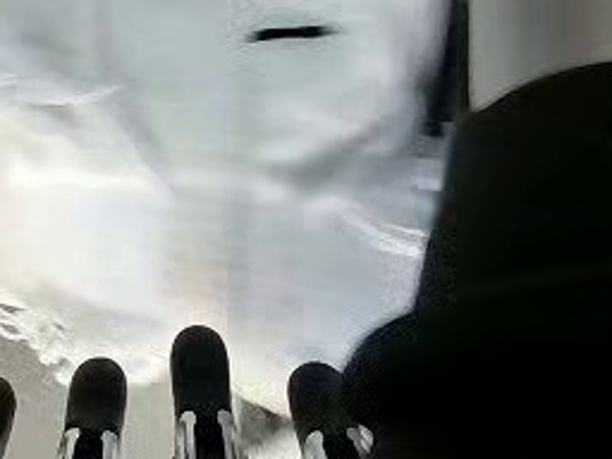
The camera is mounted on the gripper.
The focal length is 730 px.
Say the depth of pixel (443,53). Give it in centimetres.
The depth is 24.6cm.
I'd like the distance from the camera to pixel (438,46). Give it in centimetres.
Depth: 24.4cm.
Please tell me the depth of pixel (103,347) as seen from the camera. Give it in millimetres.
Around 226mm.
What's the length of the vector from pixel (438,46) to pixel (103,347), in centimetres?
I get 14.2cm.
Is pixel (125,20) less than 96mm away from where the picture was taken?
no
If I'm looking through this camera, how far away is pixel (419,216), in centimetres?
Depth: 24.5cm.
